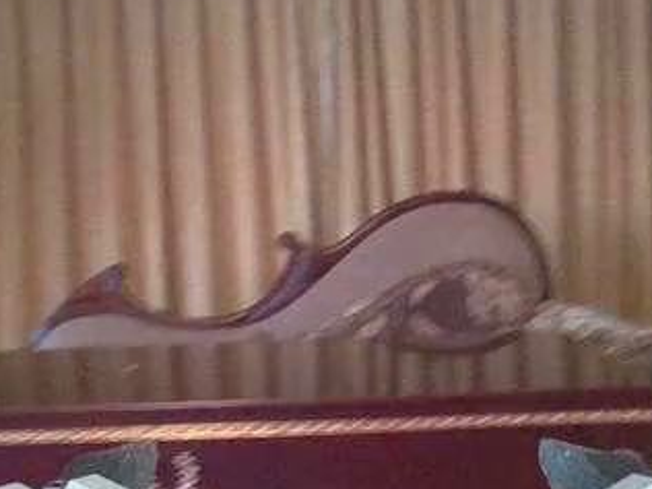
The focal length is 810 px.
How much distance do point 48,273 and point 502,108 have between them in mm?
1836

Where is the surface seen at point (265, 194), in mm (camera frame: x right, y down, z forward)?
(-231, -184, 3056)

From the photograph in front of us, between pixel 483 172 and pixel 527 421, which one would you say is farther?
pixel 483 172

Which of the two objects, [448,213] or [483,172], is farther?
[483,172]

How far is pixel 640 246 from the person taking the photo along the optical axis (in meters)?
3.046

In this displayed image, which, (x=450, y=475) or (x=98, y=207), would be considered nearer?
(x=450, y=475)

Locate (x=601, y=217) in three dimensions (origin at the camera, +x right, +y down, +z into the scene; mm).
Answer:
(1044, -100, 3087)

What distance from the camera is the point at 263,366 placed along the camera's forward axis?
116.2 centimetres

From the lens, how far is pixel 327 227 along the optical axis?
10.002ft

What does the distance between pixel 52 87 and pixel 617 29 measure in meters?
2.137

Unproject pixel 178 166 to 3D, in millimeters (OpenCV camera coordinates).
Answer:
(-558, -294, 3050)

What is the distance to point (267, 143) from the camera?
3042 mm

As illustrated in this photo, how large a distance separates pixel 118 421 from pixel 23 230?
232.8 cm

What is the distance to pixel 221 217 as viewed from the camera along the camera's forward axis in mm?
3064

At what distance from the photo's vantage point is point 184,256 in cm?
306.3

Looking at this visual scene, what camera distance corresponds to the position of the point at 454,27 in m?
3.068

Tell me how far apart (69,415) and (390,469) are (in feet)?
1.254

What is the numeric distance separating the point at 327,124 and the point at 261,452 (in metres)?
2.224

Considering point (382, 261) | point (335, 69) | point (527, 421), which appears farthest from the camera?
point (335, 69)

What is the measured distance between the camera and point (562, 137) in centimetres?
306.6

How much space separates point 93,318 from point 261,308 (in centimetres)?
52.6

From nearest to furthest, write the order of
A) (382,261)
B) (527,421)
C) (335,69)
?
(527,421), (382,261), (335,69)

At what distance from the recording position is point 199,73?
3043 mm
